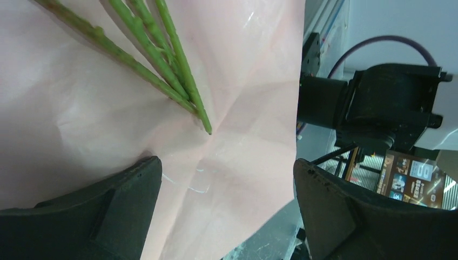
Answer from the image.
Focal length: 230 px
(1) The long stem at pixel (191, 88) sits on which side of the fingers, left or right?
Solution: left
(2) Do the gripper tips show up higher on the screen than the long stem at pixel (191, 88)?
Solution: no
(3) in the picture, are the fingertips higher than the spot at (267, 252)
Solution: yes
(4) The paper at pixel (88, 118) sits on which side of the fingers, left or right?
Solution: left
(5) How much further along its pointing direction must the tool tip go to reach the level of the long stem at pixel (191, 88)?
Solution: ~3.2 cm
